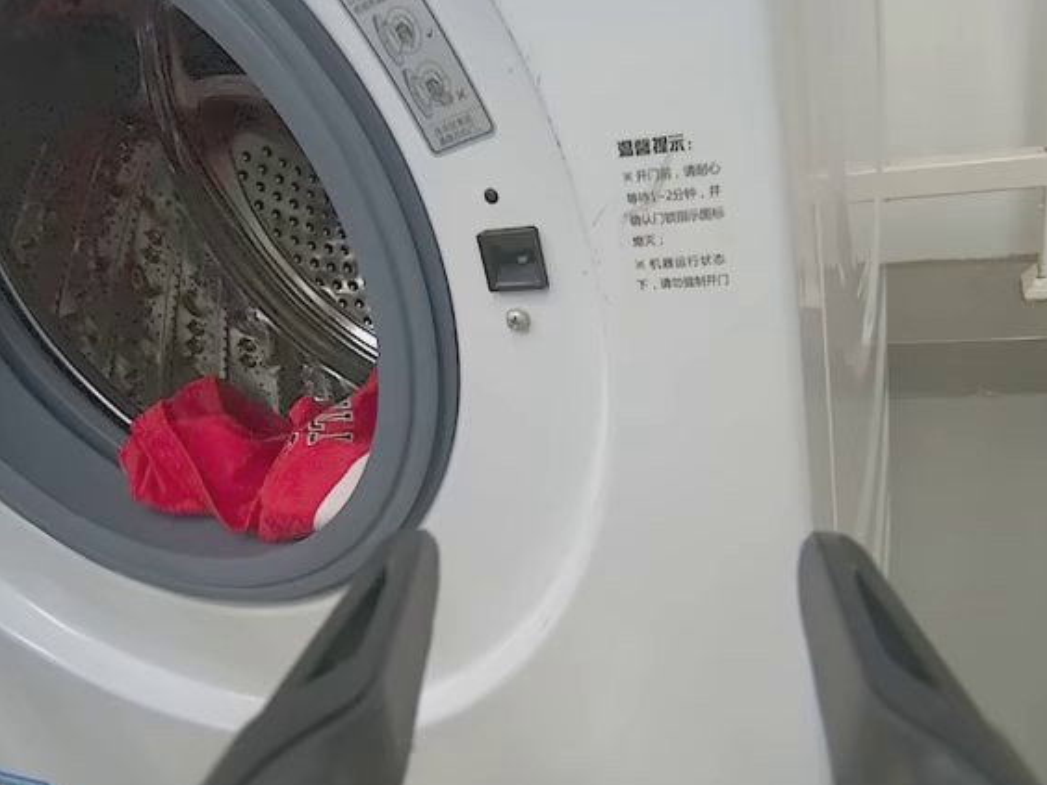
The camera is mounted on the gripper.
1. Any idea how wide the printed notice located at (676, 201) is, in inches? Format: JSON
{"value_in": 1.2}
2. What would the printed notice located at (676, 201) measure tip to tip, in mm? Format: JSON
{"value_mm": 44}
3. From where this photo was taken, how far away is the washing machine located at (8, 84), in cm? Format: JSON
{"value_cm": 48.6}
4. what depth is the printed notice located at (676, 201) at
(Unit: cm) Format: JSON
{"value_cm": 25.2}
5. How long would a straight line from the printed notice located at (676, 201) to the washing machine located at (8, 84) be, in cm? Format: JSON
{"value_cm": 42.9}
